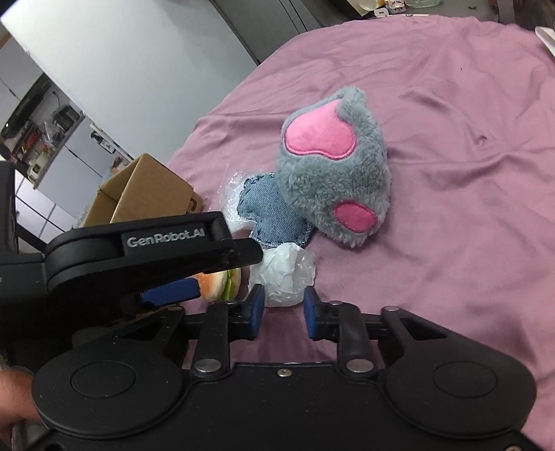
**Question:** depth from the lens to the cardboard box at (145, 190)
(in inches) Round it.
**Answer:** Looks like 9 inches.

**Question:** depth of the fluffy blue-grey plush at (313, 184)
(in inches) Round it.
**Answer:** Looks like 5 inches.

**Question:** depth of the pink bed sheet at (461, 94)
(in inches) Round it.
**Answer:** Looks like 7 inches.

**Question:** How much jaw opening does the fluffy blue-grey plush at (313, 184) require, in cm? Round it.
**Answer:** It measures about 7 centimeters.

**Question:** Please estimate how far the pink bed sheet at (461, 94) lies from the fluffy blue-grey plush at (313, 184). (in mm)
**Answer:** About 189 millimeters.

